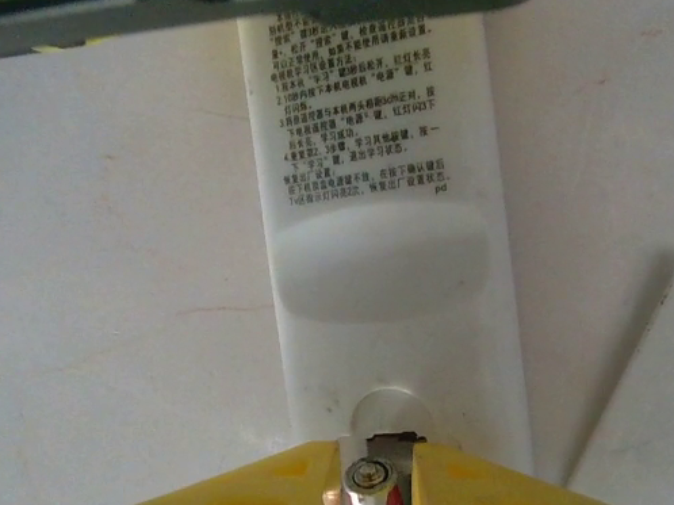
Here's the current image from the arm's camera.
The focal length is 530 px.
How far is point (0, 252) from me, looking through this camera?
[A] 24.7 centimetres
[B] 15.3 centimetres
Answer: B
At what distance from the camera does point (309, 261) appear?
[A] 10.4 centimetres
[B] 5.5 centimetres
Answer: A
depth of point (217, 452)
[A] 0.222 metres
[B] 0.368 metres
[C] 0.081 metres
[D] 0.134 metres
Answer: D
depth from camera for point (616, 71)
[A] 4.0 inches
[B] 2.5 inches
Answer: A
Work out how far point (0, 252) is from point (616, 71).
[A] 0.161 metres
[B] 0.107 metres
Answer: A
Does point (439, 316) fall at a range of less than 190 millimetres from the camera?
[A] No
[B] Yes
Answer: B
